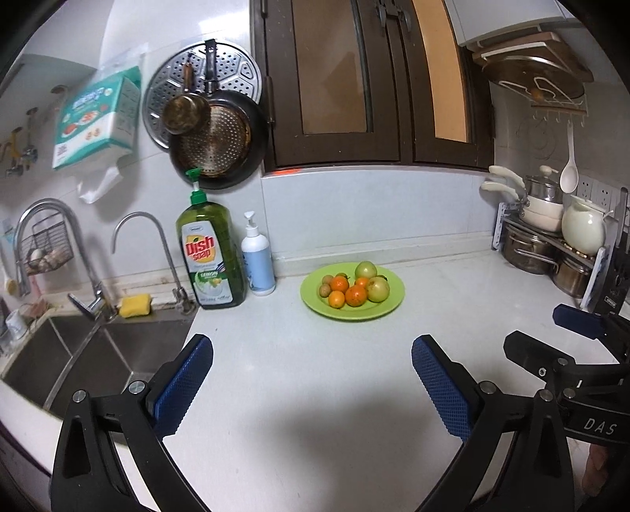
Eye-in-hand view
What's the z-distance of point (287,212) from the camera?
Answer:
The depth is 55 centimetres.
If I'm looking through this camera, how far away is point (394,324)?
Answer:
About 41 centimetres.
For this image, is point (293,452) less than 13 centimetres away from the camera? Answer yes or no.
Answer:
No.
